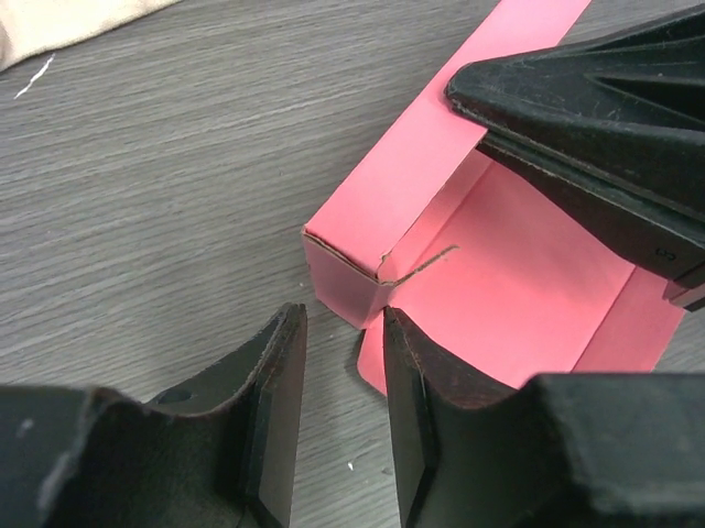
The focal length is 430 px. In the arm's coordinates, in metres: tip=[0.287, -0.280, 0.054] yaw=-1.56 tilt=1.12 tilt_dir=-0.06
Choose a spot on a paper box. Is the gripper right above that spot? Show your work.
Paper box: at (432, 231)
Going straight down, the gripper lands at: (343, 319)
Gap right in the image ≈ 0.044 m
Gap up in the image ≈ 0.044 m
Image right, in the arm's axes = (cos(yaw), sin(yaw)) = (cos(-1.56), sin(-1.56)) = (0.011, -1.000)
Image up, in the arm's axes = (-sin(yaw), cos(yaw)) = (1.000, 0.011)
Move = gap right × image right + gap up × image up = 0.044 × (0.011, -1.000) + 0.044 × (1.000, 0.011) = (0.044, -0.044) m
New position = tip + move = (0.287, -0.280) + (0.044, -0.044) = (0.331, -0.324) m
Distance to move = √(0.044² + (-0.044)²) = 0.062 m
Lined up (within 0.02 m)? 0.062 ≥ 0.02, so no
